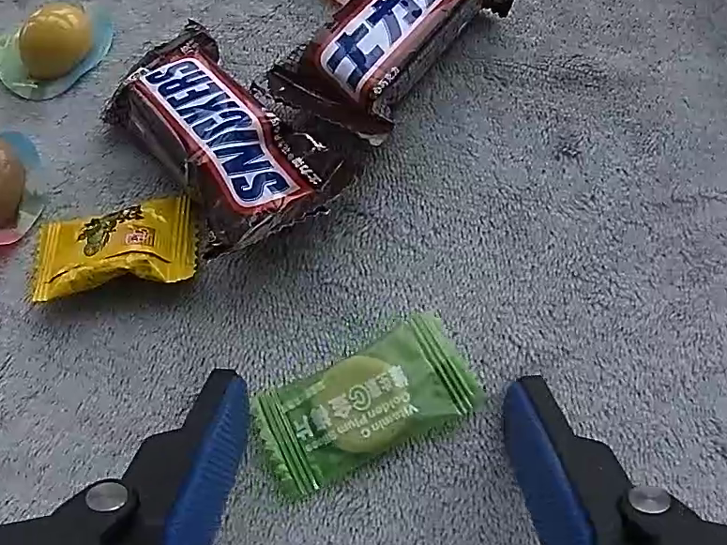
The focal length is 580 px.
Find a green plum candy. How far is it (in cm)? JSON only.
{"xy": [367, 404], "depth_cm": 11.9}
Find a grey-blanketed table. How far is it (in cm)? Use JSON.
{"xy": [648, 116], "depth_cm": 14.9}
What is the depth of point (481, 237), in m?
0.136
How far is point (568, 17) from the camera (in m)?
0.166
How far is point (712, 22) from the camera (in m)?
0.165
